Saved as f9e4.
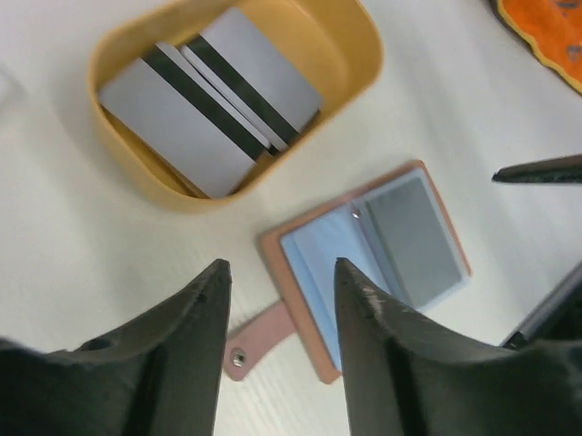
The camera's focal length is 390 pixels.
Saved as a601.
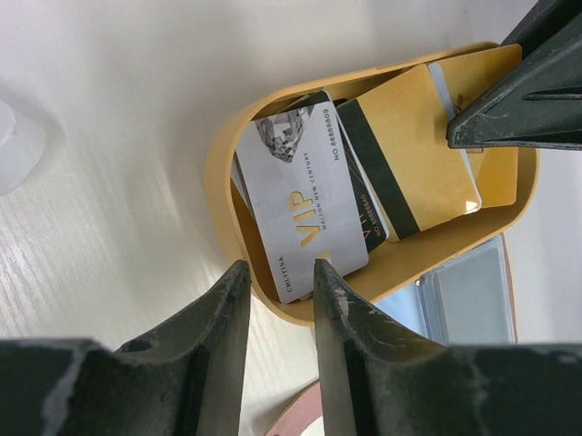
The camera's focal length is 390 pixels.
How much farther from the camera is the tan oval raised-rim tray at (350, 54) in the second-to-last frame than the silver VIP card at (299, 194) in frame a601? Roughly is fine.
11 cm
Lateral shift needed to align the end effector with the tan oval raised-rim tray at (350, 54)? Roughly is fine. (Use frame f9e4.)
right 5 cm
